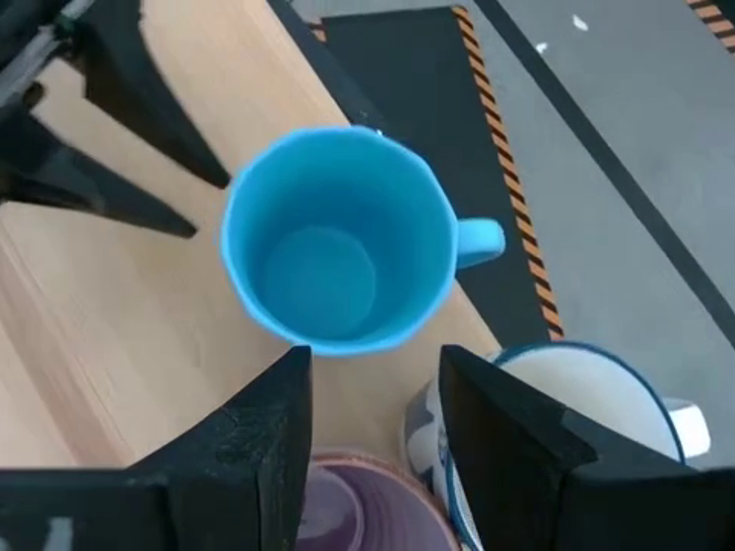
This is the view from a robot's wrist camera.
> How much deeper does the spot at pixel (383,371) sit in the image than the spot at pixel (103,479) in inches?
9.4 in
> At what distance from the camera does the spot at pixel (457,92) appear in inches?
58.7 in
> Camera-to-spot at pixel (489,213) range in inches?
55.8 in
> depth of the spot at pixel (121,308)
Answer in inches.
10.0 in
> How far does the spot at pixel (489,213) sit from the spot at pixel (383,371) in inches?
47.8 in
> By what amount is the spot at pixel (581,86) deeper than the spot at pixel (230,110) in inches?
50.9 in
